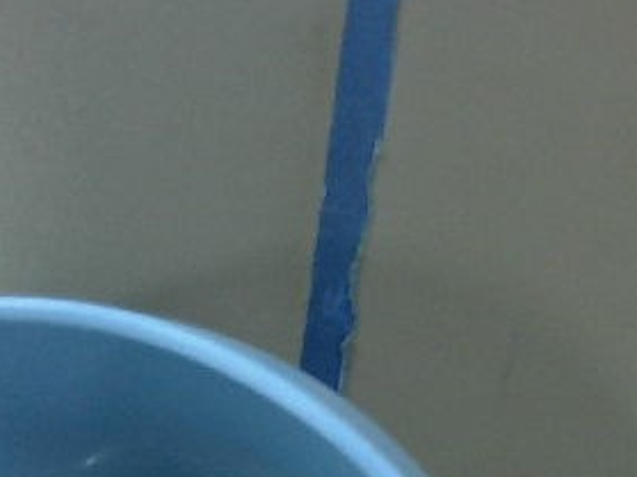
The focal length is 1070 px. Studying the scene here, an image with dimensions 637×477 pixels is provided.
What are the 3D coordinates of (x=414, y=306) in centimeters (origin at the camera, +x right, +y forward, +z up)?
(1.8, 19.7, -1.3)

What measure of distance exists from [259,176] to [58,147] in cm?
3.6

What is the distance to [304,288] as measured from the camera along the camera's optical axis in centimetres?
19.9

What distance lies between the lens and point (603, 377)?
0.633 feet

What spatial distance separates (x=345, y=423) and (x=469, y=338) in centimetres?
4.9

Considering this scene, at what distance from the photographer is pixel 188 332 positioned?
0.530 feet

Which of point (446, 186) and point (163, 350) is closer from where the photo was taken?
point (163, 350)

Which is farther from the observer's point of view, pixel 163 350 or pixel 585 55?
pixel 585 55

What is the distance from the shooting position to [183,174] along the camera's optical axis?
20.0 centimetres

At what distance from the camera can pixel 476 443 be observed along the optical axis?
0.20 metres

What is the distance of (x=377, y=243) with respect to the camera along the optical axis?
7.76 inches

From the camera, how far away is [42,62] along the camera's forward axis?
0.20 m

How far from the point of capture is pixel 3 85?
0.667 feet

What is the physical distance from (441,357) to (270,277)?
3.5 centimetres

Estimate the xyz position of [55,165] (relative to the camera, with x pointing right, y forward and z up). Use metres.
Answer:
(-0.047, 0.203, 0.013)

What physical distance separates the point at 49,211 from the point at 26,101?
0.02m

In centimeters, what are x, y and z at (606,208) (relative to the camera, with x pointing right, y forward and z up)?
(5.2, 19.2, 0.6)

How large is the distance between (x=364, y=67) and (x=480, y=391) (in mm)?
63

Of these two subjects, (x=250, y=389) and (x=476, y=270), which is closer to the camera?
(x=250, y=389)

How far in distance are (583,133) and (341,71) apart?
0.04 metres

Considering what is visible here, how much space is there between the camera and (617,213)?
0.19 meters
